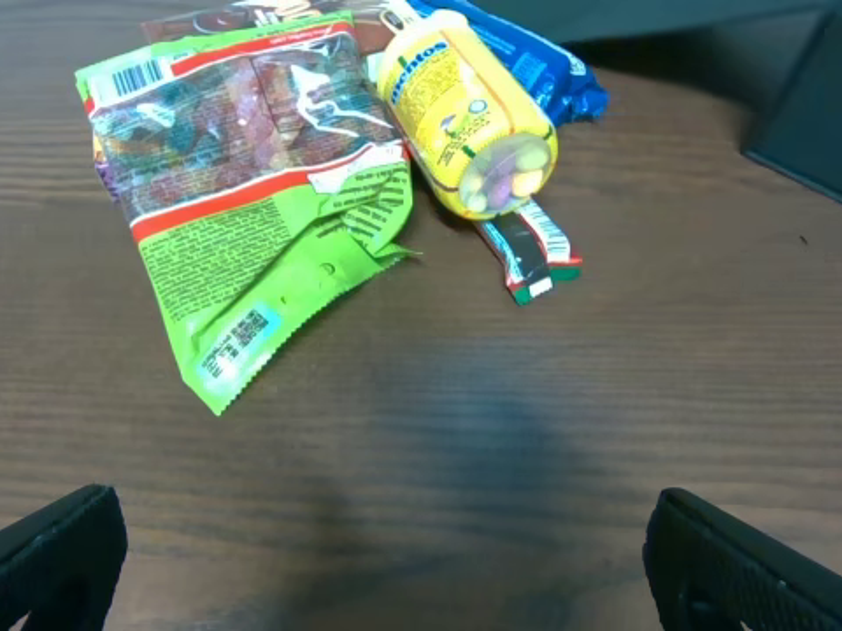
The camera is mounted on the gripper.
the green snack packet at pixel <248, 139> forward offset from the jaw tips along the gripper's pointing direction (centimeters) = 20
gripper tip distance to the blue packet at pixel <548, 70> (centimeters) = 29
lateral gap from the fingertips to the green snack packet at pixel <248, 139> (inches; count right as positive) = -2
